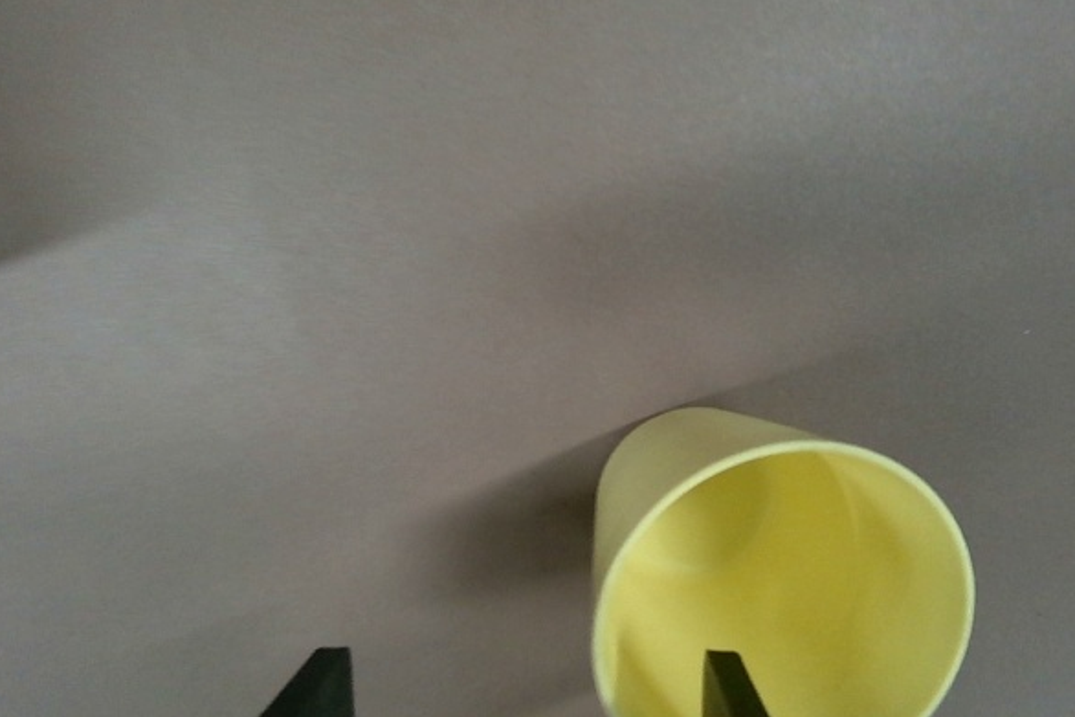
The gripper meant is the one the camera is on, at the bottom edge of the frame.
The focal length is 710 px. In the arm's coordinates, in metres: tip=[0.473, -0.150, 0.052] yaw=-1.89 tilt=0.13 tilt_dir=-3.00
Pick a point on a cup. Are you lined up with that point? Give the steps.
Cup: at (791, 549)
Where the gripper would land: (526, 589)
Offset right in the image ≈ 0.078 m
Offset up in the image ≈ 0.017 m
Image right, in the arm's axes = (cos(yaw), sin(yaw)) = (cos(-1.89), sin(-1.89)) = (-0.314, -0.949)
Image up, in the arm's axes = (-sin(yaw), cos(yaw)) = (0.949, -0.314)
Move = offset right * image right + offset up * image up = 0.078 * (-0.314, -0.949) + 0.017 * (0.949, -0.314) = (-0.008, -0.079) m
Goal = tip + move = (0.473, -0.150) + (-0.008, -0.079) = (0.465, -0.229) m
Length of the move = sqrt((-0.008)^2 + (-0.079)^2) = 0.079 m
Lined up (within 0.02 m)? 0.079 >= 0.02, so no
